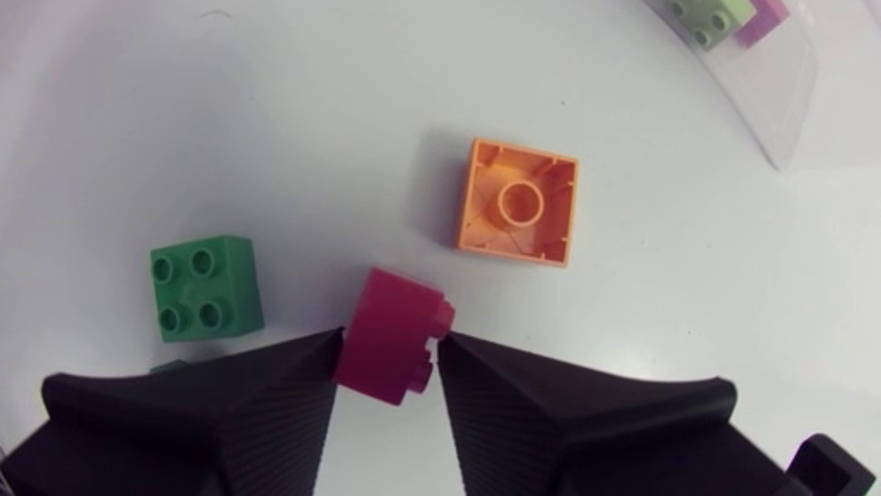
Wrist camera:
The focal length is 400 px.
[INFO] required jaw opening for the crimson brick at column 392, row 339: 2.2 cm
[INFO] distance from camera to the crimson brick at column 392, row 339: 9.7 cm
